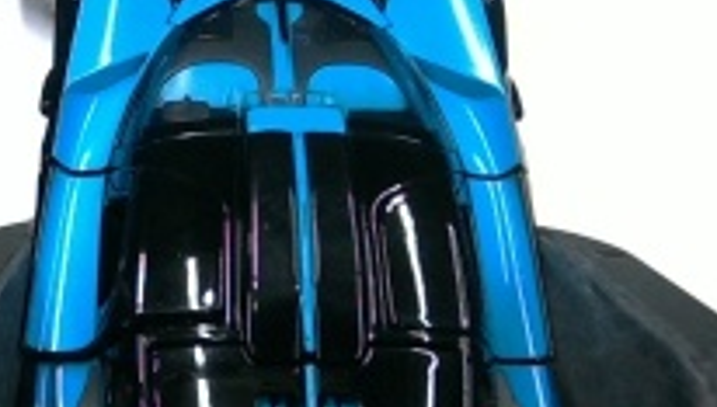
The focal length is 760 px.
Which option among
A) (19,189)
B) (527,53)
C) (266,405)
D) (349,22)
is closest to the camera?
(266,405)

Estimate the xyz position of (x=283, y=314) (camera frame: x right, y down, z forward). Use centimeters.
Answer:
(-0.7, 1.0, 6.8)

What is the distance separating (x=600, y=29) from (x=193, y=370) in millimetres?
433

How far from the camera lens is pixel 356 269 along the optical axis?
72 mm

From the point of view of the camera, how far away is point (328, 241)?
72mm

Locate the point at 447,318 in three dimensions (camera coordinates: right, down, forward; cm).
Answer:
(0.8, 1.1, 7.3)

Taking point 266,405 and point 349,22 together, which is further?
point 349,22

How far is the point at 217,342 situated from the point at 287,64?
3.2 centimetres

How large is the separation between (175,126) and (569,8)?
42.0 centimetres

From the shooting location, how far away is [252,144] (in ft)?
0.244

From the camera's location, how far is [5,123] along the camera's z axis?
1.102 feet

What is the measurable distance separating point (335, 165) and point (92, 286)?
0.027m

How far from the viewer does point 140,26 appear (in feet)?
0.276

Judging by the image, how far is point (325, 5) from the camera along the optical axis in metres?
0.087

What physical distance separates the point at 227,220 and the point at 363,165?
0.015 meters

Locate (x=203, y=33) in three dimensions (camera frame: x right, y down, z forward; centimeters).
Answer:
(-1.7, -1.9, 8.3)

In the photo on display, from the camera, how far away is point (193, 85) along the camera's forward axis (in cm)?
7.9

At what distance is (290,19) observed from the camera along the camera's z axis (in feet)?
0.282

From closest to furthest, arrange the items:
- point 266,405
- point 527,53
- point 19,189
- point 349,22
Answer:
1. point 266,405
2. point 349,22
3. point 19,189
4. point 527,53

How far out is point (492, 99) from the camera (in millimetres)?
88

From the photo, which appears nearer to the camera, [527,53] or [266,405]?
[266,405]

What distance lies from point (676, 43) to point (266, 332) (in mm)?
450
